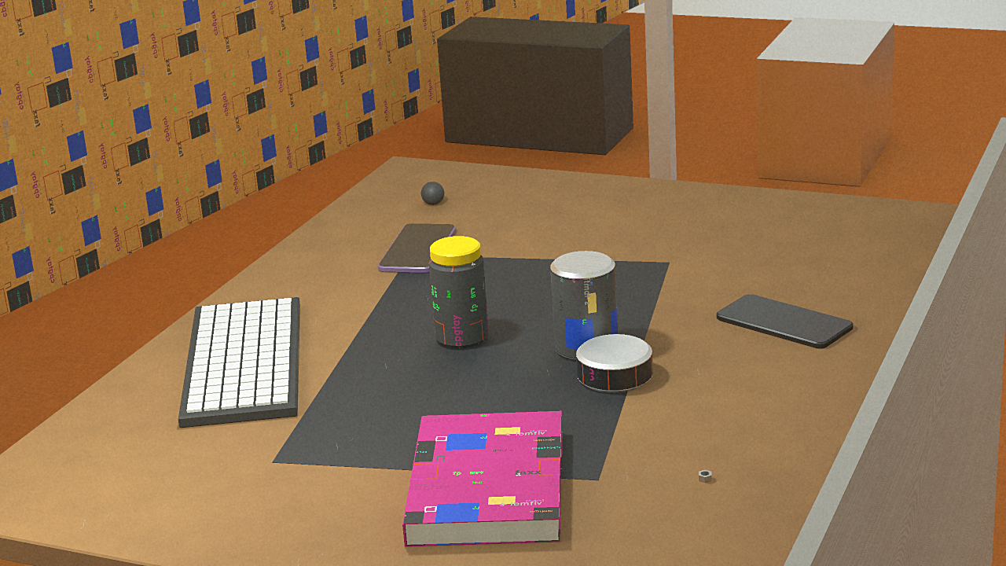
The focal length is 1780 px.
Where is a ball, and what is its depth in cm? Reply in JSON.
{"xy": [432, 192], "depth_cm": 251.5}
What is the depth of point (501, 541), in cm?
169.9
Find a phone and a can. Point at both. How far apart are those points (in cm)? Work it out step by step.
Phone: at (414, 248), depth: about 237.0 cm
Can: at (614, 363), depth: about 195.7 cm
Offset in the image plane: about 27.7 cm
Depth offset = 237.0 - 195.7 = 41.3 cm
Straight-line distance = sqrt(offset in the image plane^2 + depth offset^2) = sqrt(27.7^2 + 41.3^2) = 49.7 cm
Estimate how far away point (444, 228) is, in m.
2.427
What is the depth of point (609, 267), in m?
2.015
